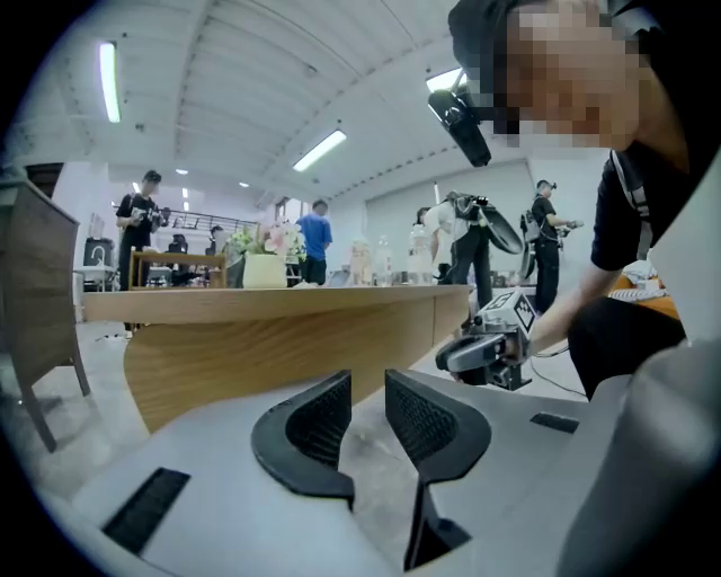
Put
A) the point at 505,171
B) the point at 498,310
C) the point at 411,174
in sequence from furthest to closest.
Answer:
the point at 411,174 > the point at 505,171 > the point at 498,310

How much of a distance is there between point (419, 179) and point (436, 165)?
17.22 inches

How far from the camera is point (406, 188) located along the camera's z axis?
337.5 cm

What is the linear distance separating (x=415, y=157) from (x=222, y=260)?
3523mm

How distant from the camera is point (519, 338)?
0.587 feet

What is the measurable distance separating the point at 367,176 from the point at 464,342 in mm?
4115

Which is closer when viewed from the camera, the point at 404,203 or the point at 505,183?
the point at 505,183

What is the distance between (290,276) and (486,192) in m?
4.628

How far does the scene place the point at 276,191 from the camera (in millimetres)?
3348

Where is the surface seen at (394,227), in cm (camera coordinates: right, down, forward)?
(64.8, -131.6, 358.4)

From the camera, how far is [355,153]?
2.699 meters

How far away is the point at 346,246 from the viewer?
4.173 meters

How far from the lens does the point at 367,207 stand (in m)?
3.961

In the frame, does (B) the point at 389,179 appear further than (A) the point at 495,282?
Yes

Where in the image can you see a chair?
(38,304)

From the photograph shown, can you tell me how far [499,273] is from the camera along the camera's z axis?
2.307 meters

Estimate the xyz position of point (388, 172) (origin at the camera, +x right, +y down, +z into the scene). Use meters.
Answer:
(0.501, -2.513, 3.322)

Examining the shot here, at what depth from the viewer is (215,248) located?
267.2 centimetres
